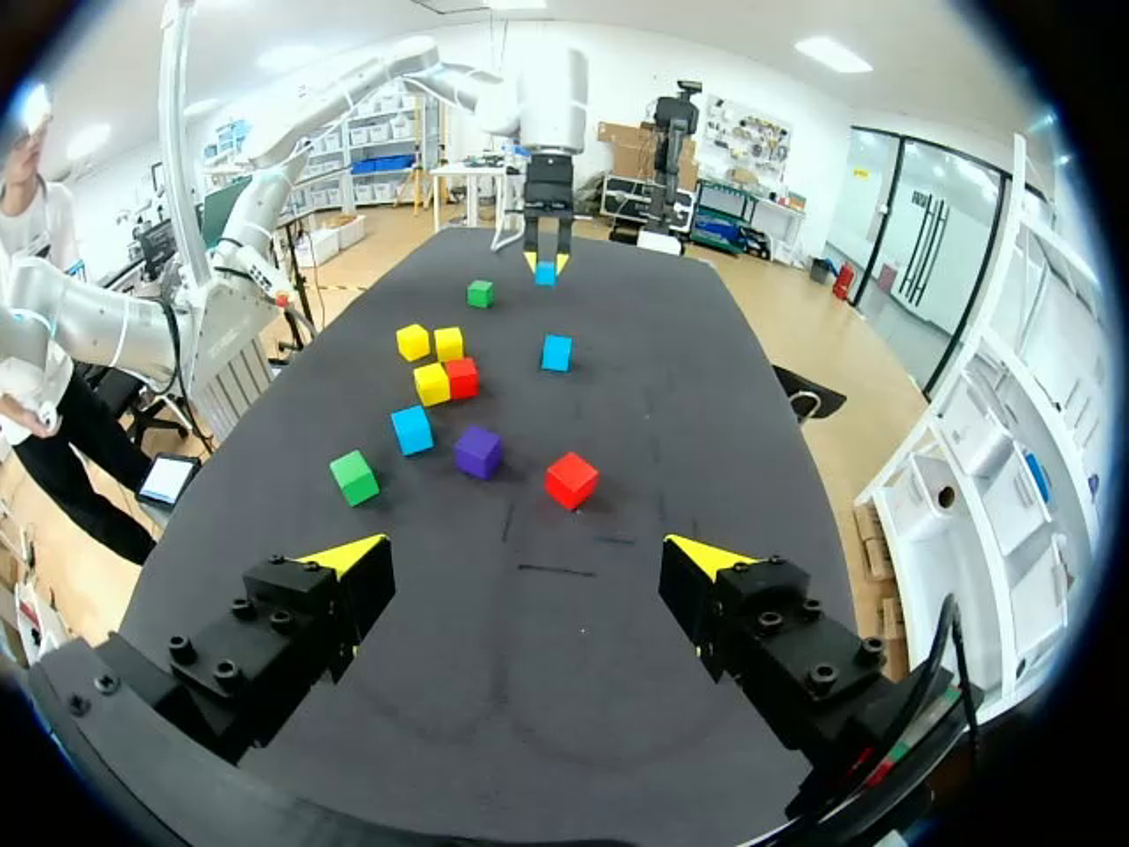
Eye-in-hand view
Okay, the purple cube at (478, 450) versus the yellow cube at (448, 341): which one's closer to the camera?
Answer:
the purple cube
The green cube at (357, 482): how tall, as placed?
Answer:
3.0 cm
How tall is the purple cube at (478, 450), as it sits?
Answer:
2.9 cm
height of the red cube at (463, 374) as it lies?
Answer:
2.8 cm
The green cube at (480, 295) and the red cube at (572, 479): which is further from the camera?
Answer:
the green cube
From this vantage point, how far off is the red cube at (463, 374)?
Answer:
37.6 cm
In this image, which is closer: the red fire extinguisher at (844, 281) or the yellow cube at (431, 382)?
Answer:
the yellow cube
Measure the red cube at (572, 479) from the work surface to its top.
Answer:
2.6 cm
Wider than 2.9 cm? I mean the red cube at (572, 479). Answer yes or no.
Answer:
yes
